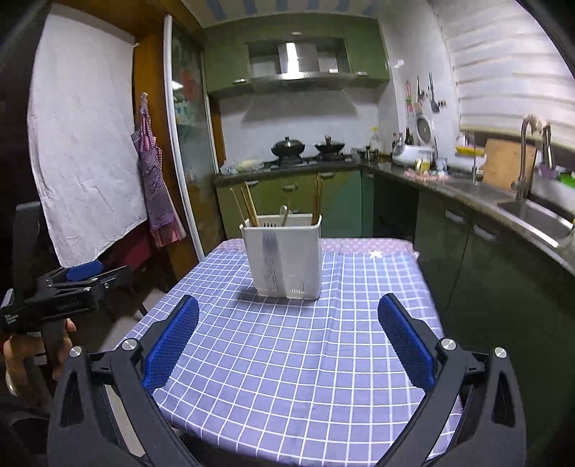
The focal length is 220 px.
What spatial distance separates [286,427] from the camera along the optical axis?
0.195 m

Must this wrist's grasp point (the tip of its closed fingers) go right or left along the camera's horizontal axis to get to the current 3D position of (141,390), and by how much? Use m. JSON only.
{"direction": "left", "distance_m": 0.046}

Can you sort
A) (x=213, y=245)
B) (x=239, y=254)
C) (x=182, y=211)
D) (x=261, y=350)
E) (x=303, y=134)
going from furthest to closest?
(x=303, y=134), (x=213, y=245), (x=182, y=211), (x=239, y=254), (x=261, y=350)

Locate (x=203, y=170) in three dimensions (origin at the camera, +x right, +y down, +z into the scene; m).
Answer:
(-0.661, -0.536, 1.648)

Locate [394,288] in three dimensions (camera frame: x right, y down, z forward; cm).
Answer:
(22.7, 10.7, 41.3)

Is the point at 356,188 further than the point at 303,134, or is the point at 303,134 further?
the point at 303,134

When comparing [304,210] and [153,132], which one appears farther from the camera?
[304,210]

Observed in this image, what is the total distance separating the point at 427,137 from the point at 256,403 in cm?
188.9

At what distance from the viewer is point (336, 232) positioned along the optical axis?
2.057 metres

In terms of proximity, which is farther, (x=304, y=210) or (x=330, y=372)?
(x=304, y=210)

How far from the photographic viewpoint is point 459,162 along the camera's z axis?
1137mm

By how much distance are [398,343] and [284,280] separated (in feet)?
1.120

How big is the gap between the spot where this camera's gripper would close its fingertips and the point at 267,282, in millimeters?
314

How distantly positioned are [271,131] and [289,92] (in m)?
0.484

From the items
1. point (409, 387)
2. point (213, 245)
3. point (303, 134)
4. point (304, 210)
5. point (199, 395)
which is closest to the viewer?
point (409, 387)

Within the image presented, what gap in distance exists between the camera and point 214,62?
1499 millimetres

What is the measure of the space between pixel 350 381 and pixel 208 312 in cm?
30.5

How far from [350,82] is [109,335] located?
311.3 centimetres

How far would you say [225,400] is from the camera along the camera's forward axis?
0.237 m

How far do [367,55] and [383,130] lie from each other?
84.7cm

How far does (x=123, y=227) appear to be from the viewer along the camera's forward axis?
1.037 metres

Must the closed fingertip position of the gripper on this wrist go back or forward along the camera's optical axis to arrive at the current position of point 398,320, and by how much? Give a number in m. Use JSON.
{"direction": "back", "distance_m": 0.041}

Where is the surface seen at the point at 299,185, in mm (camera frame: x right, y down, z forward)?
(122, -442, 1848)

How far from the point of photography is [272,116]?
2076 mm

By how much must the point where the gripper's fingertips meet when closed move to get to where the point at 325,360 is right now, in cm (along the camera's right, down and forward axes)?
(5.8, 14.7, 15.9)

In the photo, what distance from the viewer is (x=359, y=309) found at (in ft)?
1.245

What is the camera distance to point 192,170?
1442 millimetres
